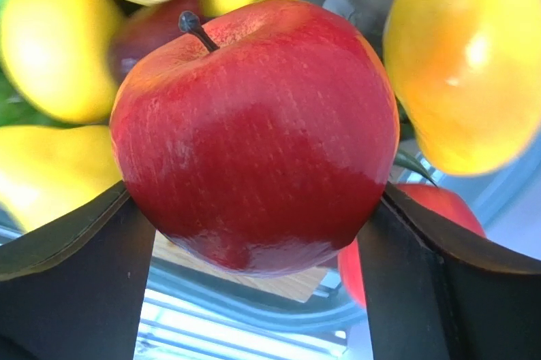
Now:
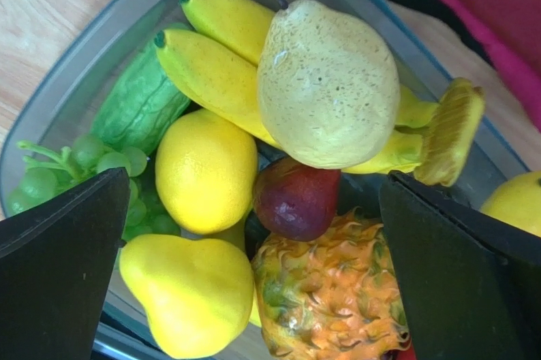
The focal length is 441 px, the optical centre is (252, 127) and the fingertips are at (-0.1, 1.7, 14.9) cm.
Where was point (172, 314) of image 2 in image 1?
[30, 209]
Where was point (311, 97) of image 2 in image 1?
out of view
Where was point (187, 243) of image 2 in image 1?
[50, 132]
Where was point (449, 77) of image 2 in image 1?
out of view
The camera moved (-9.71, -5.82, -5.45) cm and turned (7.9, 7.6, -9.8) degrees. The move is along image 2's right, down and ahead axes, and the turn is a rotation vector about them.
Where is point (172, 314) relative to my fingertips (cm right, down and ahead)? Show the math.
Match in image 1: (30, 209)
Lens distortion: small
Without the rotation = (30, 209) rotated by (-7.9, -7.6, 9.8) degrees = (-76, 234)
Shift in x = -76 − 172 = -248 px
Pixels from centre = -76 − 252 = -328 px
Depth = (focal length × move right − pixels from centre × move ahead) / shift = (441 × (-9.71) − (-328) × (-5.45)) / (-248) = (-4282.11 − 1787.6) / (-248) = -6069.71 / (-248) = 24.5 cm
Right of the camera = (x − centre x) × depth / focal length = (172 − 252) × 24.5 / 441 = -4.4 cm
Down from the camera = (y − centre y) × depth / focal length = (314 − 127) × 24.5 / 441 = 10.4 cm
From the fingertips = (right, down, depth) − fingertips = (-4.4, 10.4, 24.5) − (-0.1, 1.7, 14.9) = (-4.3, 8.7, 9.6) cm
Between the fingers? no
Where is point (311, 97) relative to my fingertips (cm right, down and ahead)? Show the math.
Match in image 1: out of view, so can't triangulate
Depth ≈ 20.0 cm
Right of the camera = (x − centre x) × depth / focal length = (311 − 252) × 20.0 / 441 = 2.7 cm
Down from the camera = (y − centre y) × depth / focal length = (97 − 127) × 20.0 / 441 = -1.4 cm
From the fingertips = (right, down, depth) − fingertips = (2.7, -1.4, 20.0) − (-0.1, 1.7, 14.9) = (2.8, -3.1, 5.1) cm
Between the fingers? no
